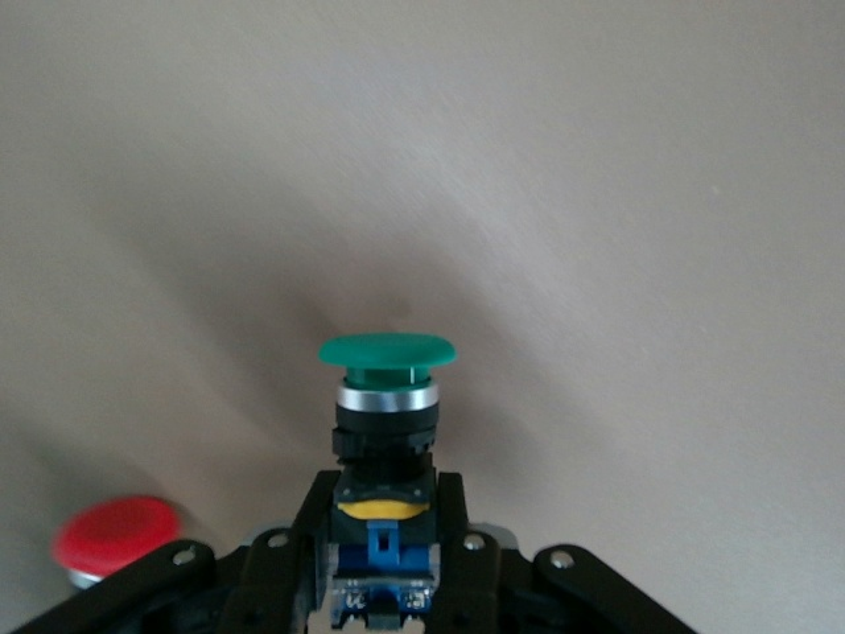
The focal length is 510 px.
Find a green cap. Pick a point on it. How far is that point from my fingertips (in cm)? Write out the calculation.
Where the fingertips would meet: pixel (392, 505), depth ≈ 16.4 cm
Green cap: pixel (387, 349), depth ≈ 13.9 cm
Forward = object depth - fingertip depth = 13.9 - 16.4 = -2.5 cm
Right of the fingertips ≈ 0.0 cm
Down from the fingertips ≈ -5.2 cm
Total distance = √(forward² + right² + down²) = √((-2.5)² + 0.0² + (-5.2)²) = 5.8 cm
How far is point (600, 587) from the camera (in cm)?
10.0
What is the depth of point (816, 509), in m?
0.210
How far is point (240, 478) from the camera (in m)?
0.200
